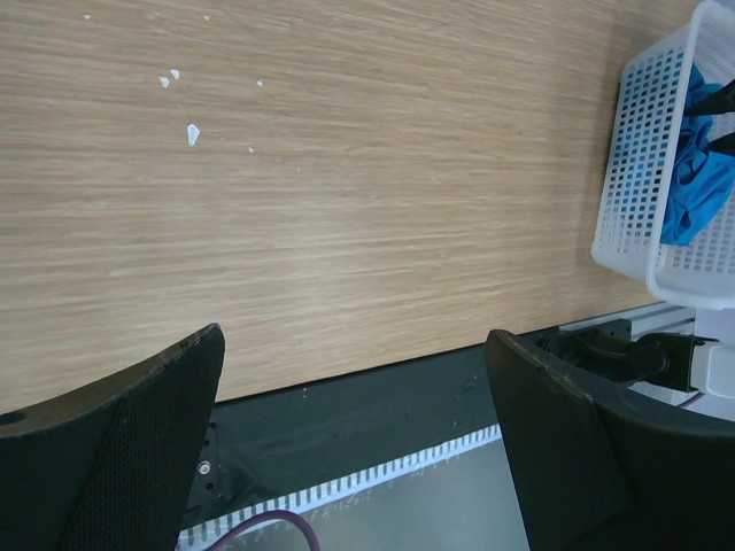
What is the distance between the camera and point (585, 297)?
0.625 metres.
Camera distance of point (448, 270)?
0.495 metres.
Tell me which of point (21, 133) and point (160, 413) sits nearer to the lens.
Point (160, 413).
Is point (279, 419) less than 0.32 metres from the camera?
No.
